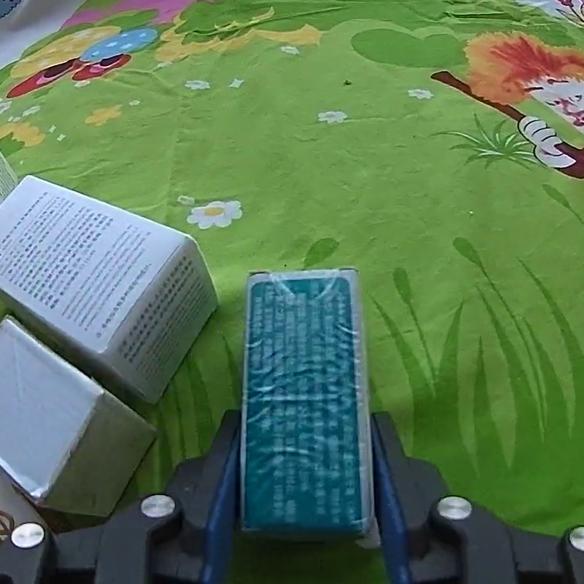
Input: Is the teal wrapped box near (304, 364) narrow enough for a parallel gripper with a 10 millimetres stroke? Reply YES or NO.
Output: NO
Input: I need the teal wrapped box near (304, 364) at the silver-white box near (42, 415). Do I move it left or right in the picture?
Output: left
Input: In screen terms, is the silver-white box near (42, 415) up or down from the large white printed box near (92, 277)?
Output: down
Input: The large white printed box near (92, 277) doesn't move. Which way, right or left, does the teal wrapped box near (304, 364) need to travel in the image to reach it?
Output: left
